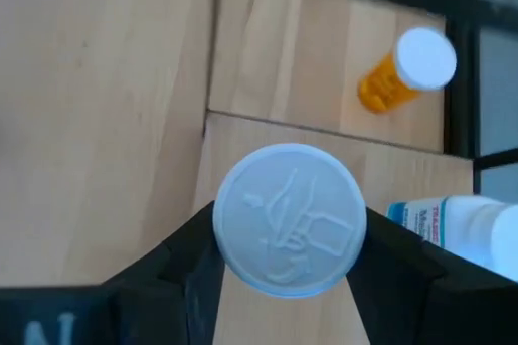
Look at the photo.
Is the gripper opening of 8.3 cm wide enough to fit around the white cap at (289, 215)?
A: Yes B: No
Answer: A
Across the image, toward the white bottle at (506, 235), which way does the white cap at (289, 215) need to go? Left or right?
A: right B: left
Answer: A
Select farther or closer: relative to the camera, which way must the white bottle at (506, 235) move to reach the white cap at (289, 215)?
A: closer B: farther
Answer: A
